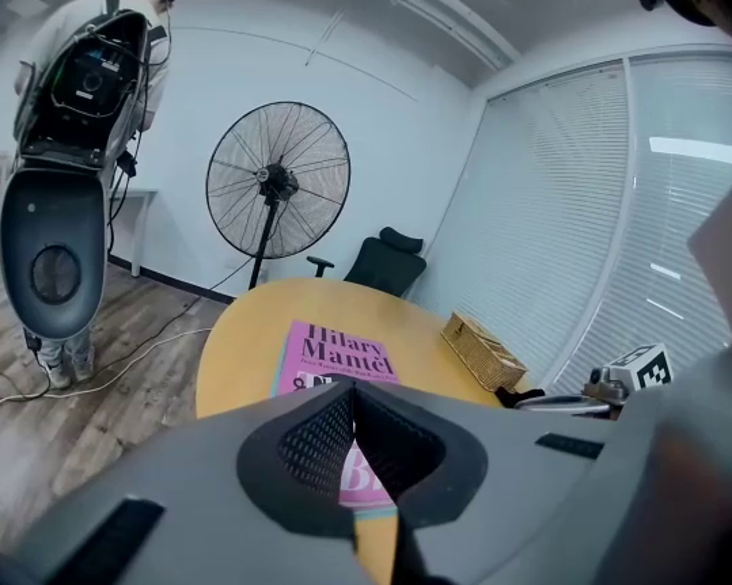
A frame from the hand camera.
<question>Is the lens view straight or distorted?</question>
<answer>Distorted, like a fisheye</answer>
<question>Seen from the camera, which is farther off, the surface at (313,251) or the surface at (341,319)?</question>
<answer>The surface at (313,251) sits farther back.</answer>
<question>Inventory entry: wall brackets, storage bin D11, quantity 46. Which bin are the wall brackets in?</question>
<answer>The wall brackets are in bin D11.</answer>
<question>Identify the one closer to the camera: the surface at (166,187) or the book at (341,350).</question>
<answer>The book at (341,350) is nearer.</answer>
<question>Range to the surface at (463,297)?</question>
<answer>That's 108.5 centimeters.</answer>
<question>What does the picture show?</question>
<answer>A wide-angle view over a gripper shows a wooden table with a pink book and a wicker basket, with a fan, a black chair and a partly visible person around it.</answer>
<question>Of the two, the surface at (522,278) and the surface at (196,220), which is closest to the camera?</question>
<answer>The nearer one is the surface at (522,278).</answer>
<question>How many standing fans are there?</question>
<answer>Just one</answer>
